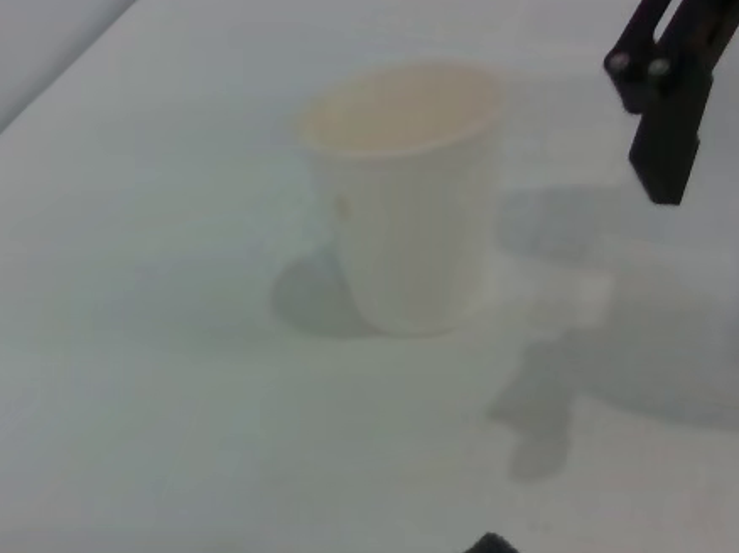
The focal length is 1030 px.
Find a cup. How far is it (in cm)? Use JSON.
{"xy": [420, 187], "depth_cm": 33.6}
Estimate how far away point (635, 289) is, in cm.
37.8
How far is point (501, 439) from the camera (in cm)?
33.3
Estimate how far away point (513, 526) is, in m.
0.304
